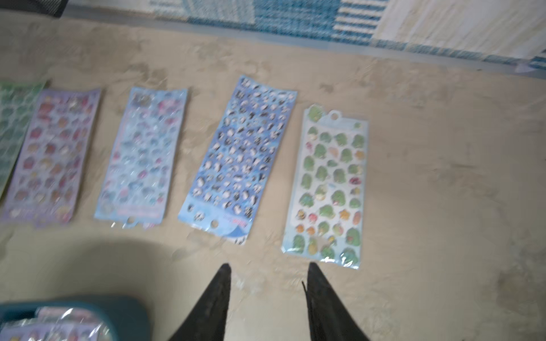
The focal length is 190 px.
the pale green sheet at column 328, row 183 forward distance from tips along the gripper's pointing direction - 16.8 cm
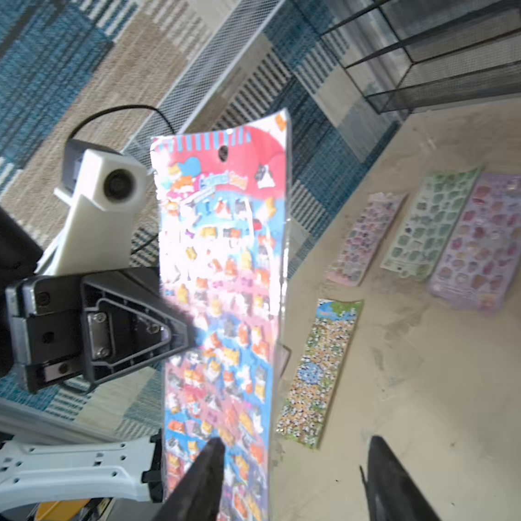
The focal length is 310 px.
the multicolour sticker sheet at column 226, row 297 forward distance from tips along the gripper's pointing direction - 7.1 cm
